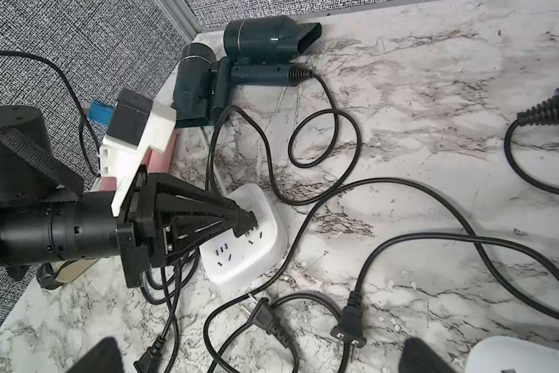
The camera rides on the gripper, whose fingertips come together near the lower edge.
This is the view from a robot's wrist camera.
lateral gap from the fingertips to the plug at (348, 331) (mm): right by 70
fingers to the plug at (348, 331) forward along the approach axis (mm): 123
required lateral move for the white power strip at (241, 257): left
